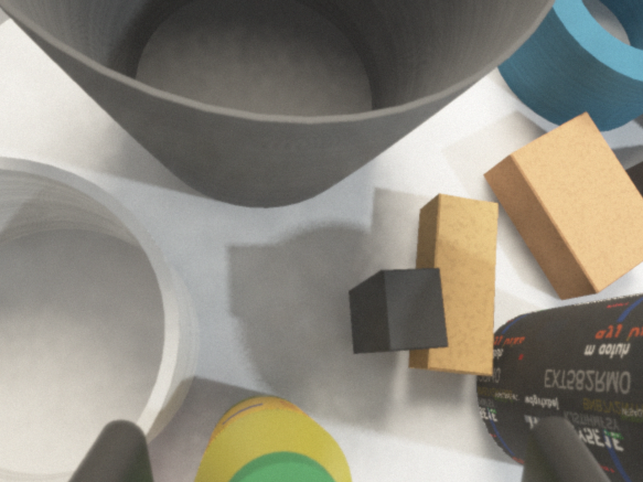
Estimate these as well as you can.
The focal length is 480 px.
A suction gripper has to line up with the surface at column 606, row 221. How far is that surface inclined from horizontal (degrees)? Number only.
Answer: 0
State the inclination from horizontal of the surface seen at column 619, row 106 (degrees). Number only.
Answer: 90
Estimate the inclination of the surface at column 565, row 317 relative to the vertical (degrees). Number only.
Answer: 0
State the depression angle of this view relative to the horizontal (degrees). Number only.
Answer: 73
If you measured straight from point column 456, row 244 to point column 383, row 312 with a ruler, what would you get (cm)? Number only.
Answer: 5.9
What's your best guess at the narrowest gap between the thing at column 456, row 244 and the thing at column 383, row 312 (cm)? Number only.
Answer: 0.4
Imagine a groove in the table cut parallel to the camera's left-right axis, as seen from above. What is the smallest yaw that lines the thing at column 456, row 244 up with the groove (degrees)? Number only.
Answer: 83
